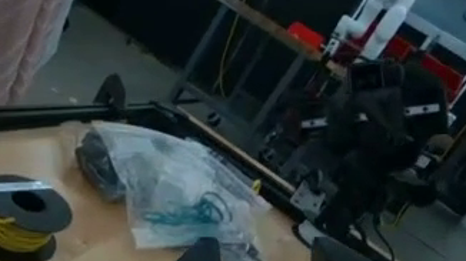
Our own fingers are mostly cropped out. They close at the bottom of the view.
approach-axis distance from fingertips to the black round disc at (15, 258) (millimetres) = 193
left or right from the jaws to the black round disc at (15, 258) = left
